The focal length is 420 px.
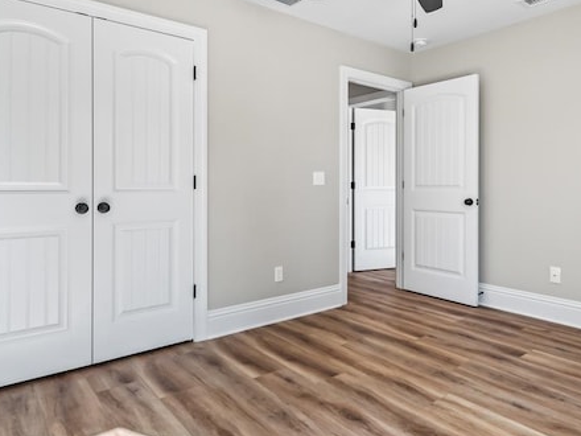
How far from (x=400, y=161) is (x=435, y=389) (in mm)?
2681

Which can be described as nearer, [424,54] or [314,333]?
[314,333]

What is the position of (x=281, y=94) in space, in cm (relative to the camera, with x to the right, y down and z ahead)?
(-7, -105, 344)

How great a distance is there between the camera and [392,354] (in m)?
2.87

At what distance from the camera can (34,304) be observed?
2.36m

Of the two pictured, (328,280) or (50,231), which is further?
(328,280)

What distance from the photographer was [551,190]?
3584mm

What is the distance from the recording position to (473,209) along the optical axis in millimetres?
3925

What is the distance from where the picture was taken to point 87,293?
2.55 m

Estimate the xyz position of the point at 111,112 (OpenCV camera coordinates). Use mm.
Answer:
(-1130, -666, 2547)

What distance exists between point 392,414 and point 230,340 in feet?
4.43

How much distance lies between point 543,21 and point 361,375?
3.28m

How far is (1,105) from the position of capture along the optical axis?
2.18 meters

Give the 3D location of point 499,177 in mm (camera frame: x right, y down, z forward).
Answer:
(1943, -385, 3904)

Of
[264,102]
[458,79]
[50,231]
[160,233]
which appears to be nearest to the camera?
[50,231]

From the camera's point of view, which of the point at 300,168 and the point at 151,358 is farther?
the point at 300,168

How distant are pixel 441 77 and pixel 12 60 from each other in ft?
12.4

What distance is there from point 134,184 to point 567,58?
3.56 metres

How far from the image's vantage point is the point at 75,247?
248 centimetres

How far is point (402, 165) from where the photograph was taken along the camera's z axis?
4.52 metres

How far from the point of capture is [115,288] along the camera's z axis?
8.75ft

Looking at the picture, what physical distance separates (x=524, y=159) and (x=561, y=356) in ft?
5.54

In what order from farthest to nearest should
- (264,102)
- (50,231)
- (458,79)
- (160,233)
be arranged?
(458,79), (264,102), (160,233), (50,231)
